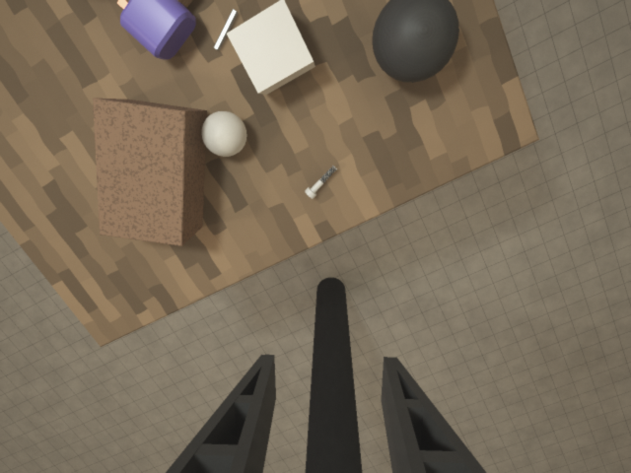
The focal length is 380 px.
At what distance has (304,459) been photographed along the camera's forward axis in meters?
1.431

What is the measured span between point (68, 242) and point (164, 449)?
52.60 inches

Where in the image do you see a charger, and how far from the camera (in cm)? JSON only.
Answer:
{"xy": [158, 25], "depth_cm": 30.5}

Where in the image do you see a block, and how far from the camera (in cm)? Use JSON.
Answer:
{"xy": [271, 48], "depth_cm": 30.2}

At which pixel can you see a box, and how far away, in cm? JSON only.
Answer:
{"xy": [149, 169], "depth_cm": 32.0}

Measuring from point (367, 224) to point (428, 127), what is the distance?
0.774 metres

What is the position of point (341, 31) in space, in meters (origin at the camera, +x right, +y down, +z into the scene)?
(0.023, -0.180, 0.335)

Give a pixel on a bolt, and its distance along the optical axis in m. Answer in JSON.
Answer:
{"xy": [322, 179], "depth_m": 0.369}

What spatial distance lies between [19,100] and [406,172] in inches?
14.78

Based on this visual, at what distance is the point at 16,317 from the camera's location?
50.06 inches

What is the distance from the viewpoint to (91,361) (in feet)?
4.325

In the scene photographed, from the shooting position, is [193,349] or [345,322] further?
[193,349]

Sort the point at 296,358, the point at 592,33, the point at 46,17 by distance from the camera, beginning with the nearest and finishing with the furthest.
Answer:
1. the point at 46,17
2. the point at 592,33
3. the point at 296,358

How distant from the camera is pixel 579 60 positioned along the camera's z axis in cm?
97.1

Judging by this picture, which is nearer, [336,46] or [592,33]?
[336,46]

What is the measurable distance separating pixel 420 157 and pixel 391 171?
0.030 m

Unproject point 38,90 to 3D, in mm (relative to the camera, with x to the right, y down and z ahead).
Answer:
(-259, -137, 359)

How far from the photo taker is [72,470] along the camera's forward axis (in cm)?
148.7

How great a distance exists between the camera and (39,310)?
126.0 centimetres

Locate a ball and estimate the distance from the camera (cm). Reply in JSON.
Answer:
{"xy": [224, 133], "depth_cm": 32.8}

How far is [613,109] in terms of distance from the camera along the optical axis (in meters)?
1.006

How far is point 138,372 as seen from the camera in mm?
1328
